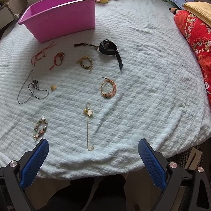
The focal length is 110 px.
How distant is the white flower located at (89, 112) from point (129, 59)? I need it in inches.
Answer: Looks like 10.0 inches.
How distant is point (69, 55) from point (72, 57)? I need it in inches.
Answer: Looks like 0.8 inches.
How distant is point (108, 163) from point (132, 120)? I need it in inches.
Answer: Looks like 5.9 inches.
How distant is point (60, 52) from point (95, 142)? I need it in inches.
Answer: Looks like 15.4 inches.
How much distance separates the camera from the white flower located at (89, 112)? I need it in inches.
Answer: It's 13.7 inches away.
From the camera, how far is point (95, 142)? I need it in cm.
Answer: It's about 32.9 centimeters away.
